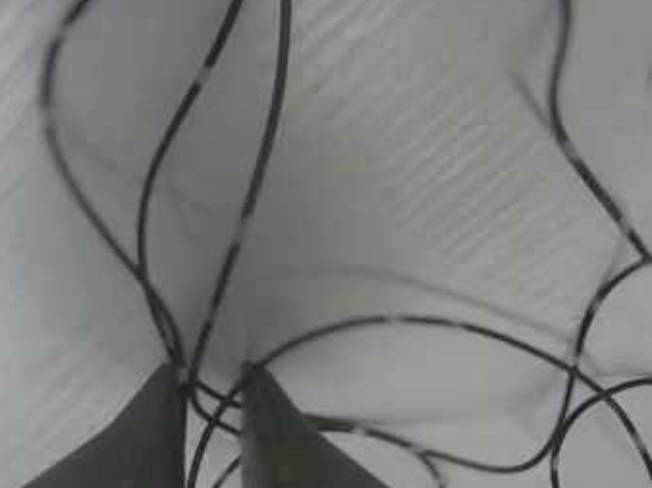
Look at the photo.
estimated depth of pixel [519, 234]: 15 cm
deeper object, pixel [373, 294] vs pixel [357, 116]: pixel [373, 294]
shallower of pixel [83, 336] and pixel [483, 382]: pixel [83, 336]
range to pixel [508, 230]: 15 cm
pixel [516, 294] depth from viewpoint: 16 cm
